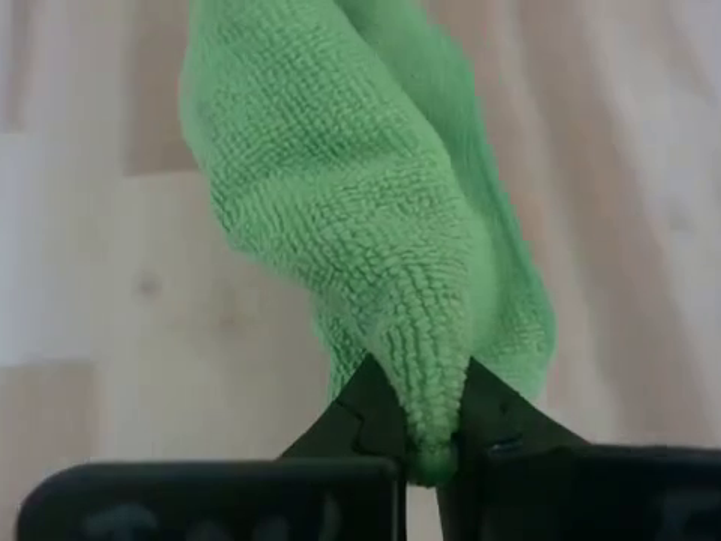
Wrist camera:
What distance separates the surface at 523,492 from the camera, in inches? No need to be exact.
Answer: 2 inches
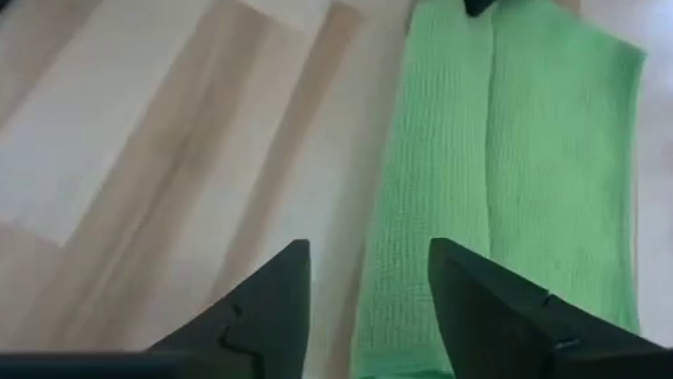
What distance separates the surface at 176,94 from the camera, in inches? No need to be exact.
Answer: 6 inches
